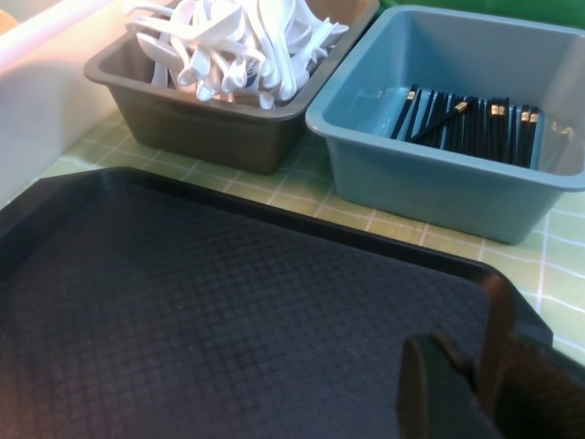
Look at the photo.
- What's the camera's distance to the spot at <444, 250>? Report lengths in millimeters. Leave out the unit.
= 455
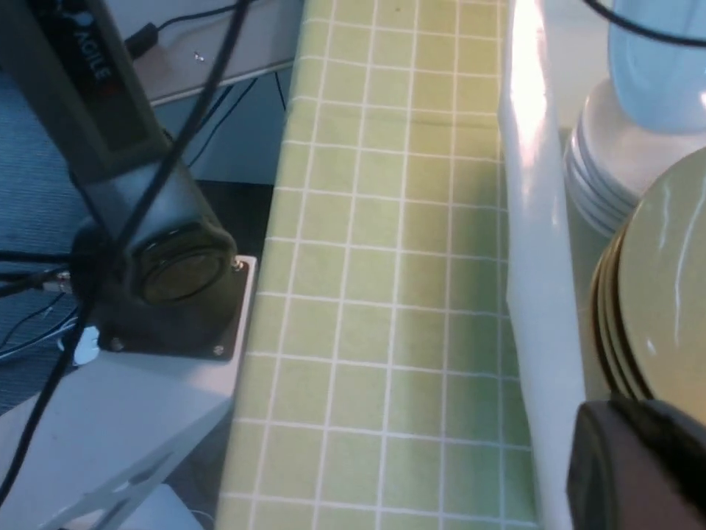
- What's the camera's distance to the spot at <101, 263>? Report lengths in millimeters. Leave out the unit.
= 393
